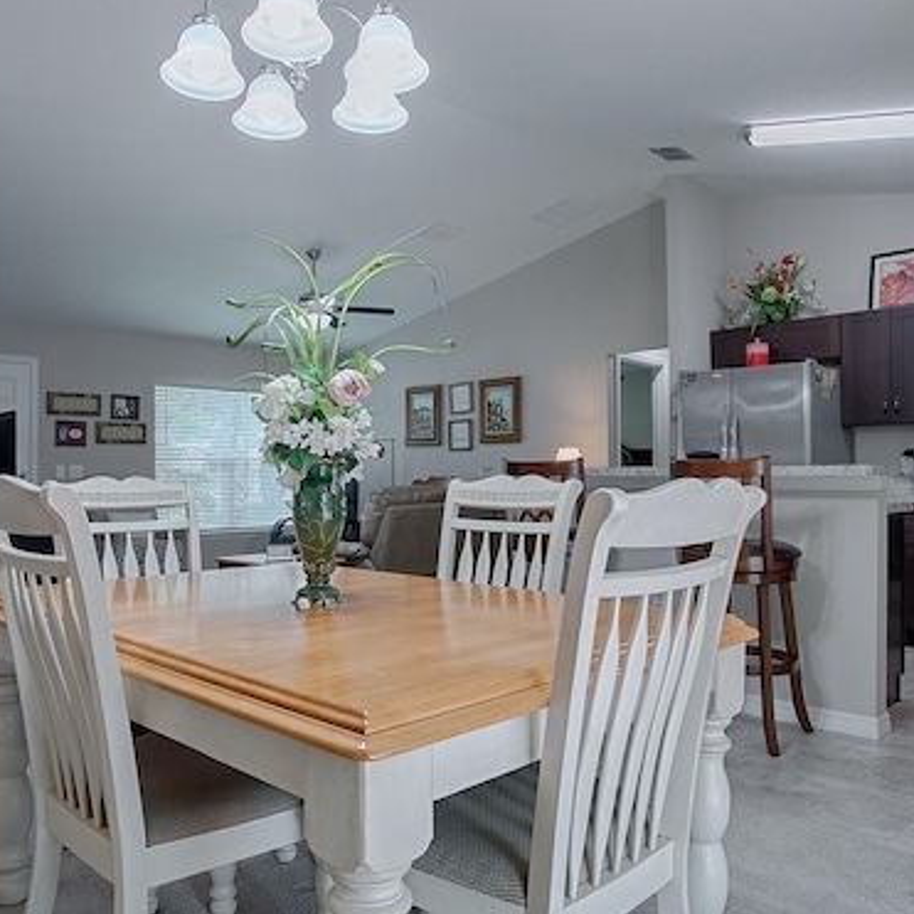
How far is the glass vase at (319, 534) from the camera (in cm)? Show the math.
Edge pixels: (320, 475), (311, 609)
Real size ≈ 27.3 cm
Size in pixels = sqrt((320 - 311)^2 + (609 - 475)^2) = 134 px
Focal length ≈ 890 px
Depth = focal length * real size / size in pixels = 890 * 27.3 / 134 = 181.3 cm
